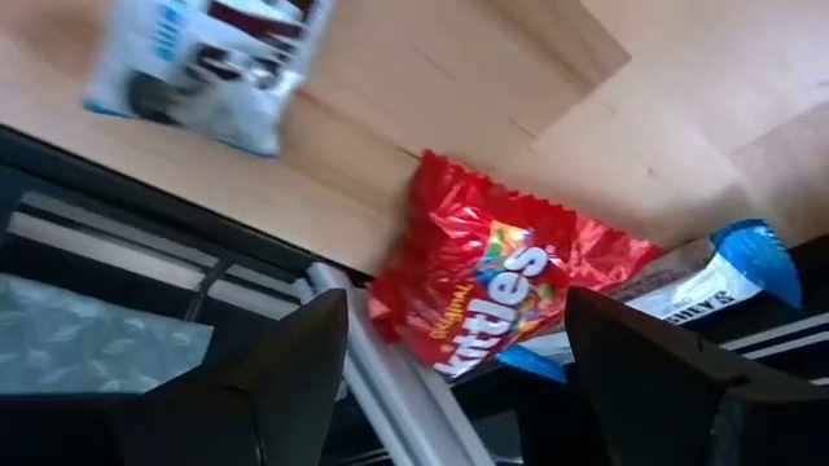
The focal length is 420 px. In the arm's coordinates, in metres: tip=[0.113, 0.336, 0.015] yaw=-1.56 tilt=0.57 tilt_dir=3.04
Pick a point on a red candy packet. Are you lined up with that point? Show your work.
Red candy packet: pixel (494, 254)
Where the gripper would land: (463, 286)
Error right in the picture ~ 0.007 m
Error up in the picture ~ 0.008 m
Picture right, in the arm's axes = (cos(yaw), sin(yaw)) = (cos(-1.56), sin(-1.56)) = (0.011, -1.000)
Picture up, in the arm's axes = (-sin(yaw), cos(yaw)) = (1.000, 0.011)
Move = error right * picture right + error up * picture up = 0.007 * (0.011, -1.000) + 0.008 * (1.000, 0.011) = (0.008, -0.007) m
New position = tip + move = (0.113, 0.336) + (0.008, -0.007) = (0.121, 0.329) m
Distance to move = sqrt(0.008**2 + (-0.007)**2) = 0.011 m
Lined up (within 0.02 m)? 0.011 < 0.02, so yes
